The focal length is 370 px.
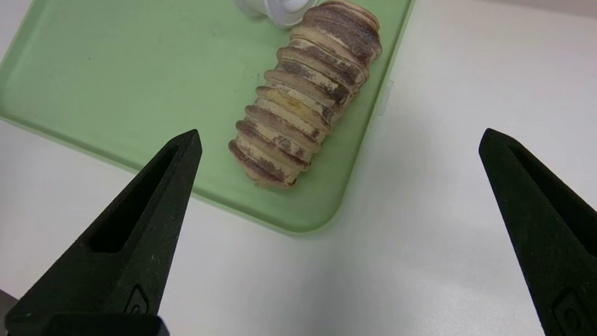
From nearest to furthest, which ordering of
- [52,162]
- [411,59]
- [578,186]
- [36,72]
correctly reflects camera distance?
[578,186], [411,59], [52,162], [36,72]

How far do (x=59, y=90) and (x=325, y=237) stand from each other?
0.302 meters

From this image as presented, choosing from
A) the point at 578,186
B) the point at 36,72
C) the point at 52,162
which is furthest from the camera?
the point at 36,72

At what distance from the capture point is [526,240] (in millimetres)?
87

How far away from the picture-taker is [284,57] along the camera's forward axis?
0.271 m

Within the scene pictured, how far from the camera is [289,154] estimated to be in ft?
0.848

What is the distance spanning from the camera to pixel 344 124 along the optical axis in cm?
28.9

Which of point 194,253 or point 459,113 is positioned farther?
point 194,253

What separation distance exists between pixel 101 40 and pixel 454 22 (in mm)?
333

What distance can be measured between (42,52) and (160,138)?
0.180 m

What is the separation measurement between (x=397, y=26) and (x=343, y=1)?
0.173ft

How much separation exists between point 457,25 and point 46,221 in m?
0.397

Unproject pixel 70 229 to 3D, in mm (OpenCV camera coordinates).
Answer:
(-204, 55, 332)

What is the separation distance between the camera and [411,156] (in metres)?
0.274

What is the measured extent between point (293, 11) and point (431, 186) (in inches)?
6.90

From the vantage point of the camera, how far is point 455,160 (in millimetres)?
265

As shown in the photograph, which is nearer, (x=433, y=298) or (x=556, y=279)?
(x=556, y=279)

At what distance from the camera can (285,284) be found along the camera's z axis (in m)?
0.278

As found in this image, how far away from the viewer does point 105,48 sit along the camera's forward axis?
0.362 metres

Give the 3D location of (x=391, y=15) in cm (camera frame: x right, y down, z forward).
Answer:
(7.8, -12.7, 29.8)

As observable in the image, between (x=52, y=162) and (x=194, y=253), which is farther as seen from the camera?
(x=52, y=162)

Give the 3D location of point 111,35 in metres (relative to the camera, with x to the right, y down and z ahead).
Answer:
(-0.187, -0.133, 0.364)

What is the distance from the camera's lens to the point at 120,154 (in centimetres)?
33.4
